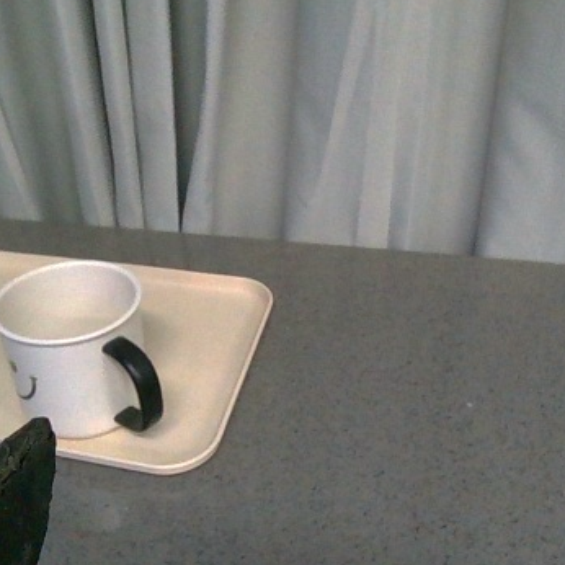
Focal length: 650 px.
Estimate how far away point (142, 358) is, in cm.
38.7
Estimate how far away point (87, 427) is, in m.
0.423
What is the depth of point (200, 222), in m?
0.681
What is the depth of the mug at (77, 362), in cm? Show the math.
Real size ≈ 11.9 cm
Edges: (57, 263), (92, 434)
Apparent size = √((92 - 57)² + (434 - 263)²) = 175 px
Distance = focal length · real size / apparent size = 650 · 11.9 / 175 = 44.2 cm
